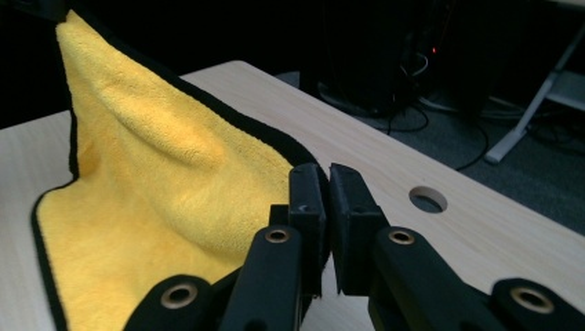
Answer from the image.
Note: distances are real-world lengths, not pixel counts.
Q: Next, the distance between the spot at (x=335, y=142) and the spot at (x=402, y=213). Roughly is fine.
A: Somewhere around 0.16 m.
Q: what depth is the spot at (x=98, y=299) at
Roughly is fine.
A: 0.27 m.
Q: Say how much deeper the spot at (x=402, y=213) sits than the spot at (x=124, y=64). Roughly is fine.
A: Something like 0.15 m.
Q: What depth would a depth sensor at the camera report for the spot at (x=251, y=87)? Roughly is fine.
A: That's 0.61 m.
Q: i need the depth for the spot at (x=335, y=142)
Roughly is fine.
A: Approximately 0.48 m.
